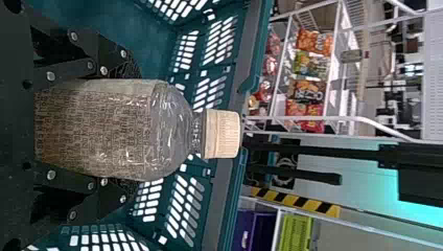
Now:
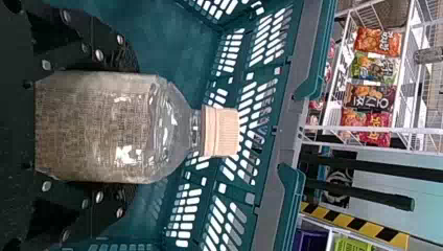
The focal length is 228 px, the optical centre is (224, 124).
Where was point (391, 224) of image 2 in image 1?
[327, 199]
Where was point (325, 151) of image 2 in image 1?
[274, 139]
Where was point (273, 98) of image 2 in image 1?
[223, 92]
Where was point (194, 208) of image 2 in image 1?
[159, 187]
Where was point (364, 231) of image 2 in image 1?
[306, 207]
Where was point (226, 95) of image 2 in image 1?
[183, 89]
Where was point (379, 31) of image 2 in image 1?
[315, 33]
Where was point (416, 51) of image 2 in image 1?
[342, 52]
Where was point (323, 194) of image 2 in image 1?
[273, 178]
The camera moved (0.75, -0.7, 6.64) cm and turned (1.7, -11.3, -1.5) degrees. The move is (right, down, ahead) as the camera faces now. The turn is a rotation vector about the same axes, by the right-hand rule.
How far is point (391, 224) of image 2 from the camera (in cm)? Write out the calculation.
Match in image 1: (327, 199)
Lens distortion: small
Corrected for the turn = (327, 199) rotated by (-1.7, 11.3, 1.5) degrees = (386, 220)
Parallax in x = 386 − 391 = -5 px, too small to triangulate
Estimated depth ≈ 154.6 cm
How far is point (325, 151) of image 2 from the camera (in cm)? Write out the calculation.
Match in image 1: (274, 139)
Lens distortion: small
Corrected for the turn = (274, 139) rotated by (-1.7, 11.3, 1.5) degrees = (324, 149)
Parallax in y = 149 − 151 = -2 px, too small to triangulate
Estimated depth ≈ 181.3 cm
